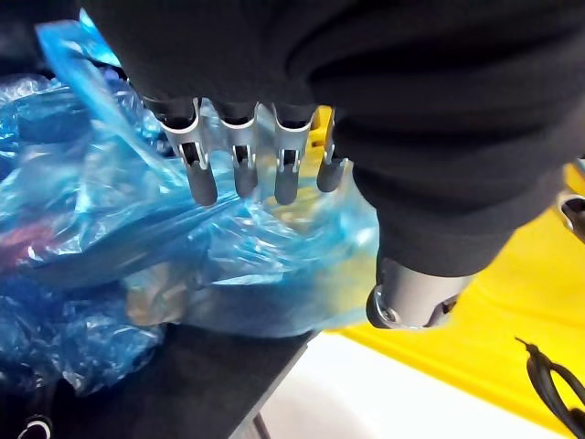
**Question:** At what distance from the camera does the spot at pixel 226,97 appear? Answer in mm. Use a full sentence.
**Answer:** The estimated depth of the spot at pixel 226,97 from the camera is 83 mm.

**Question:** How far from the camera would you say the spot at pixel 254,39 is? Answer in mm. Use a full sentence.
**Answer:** Relative to the camera, the spot at pixel 254,39 sits at a depth of 63 mm.

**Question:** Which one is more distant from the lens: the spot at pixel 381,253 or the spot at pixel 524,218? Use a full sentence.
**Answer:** From the camera's viewpoint, the farther of the spot at pixel 381,253 and the spot at pixel 524,218 is the spot at pixel 381,253.

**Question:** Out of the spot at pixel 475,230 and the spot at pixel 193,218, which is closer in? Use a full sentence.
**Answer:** Of the spot at pixel 475,230 and the spot at pixel 193,218, nearest the camera position is the spot at pixel 475,230.

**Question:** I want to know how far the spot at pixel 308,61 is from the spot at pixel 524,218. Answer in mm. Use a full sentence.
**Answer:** The spot at pixel 308,61 and the spot at pixel 524,218 are 67 mm apart.

